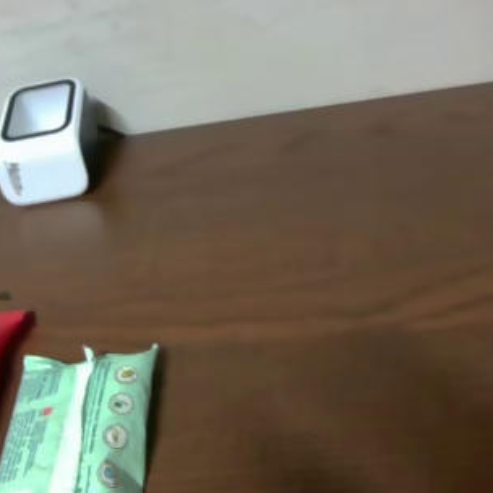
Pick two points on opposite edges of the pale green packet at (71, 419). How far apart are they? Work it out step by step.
Actual size ≈ 7.0 cm
Opposite edges: (12, 419), (146, 419)
Apparent size = 146 - 12 = 134 px
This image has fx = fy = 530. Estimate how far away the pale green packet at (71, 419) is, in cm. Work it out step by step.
Depth = focal length × actual size / apparent size = 530 × 7.0 / 134 = 27.7 cm
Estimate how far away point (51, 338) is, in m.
0.356
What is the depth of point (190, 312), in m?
0.354
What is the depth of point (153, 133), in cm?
62.8
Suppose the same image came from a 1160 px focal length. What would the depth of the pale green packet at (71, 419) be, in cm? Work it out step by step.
Depth = focal length × actual size / apparent size = 1160 × 7.0 / 134 = 60.6 cm
